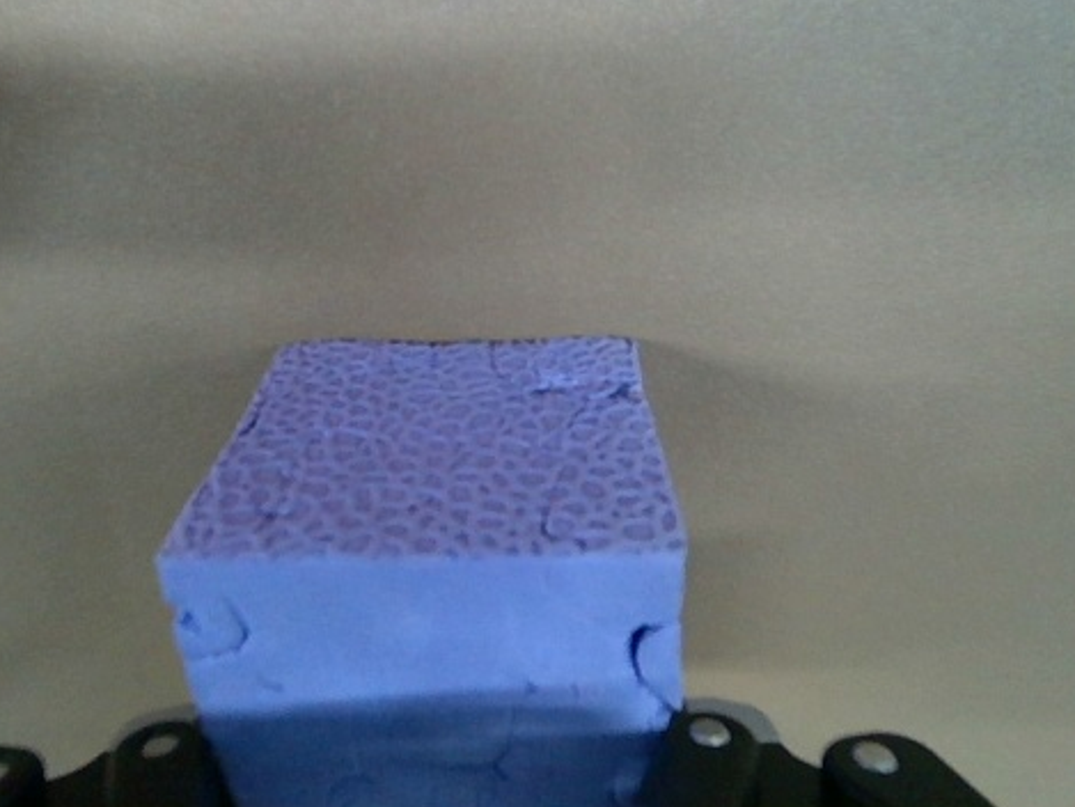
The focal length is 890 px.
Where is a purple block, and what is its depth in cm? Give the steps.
Location: (425, 560)
Opposite edges: (176, 609), (680, 601)
Apparent span = √((680 - 176)² + (609 - 601)²) = 504 px
Real span ≈ 5.9 cm
Depth = focal length · real span / apparent span = 890 · 5.9 / 504 = 10.4 cm
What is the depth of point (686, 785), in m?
0.10
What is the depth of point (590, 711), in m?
0.11
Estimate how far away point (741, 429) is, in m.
0.16
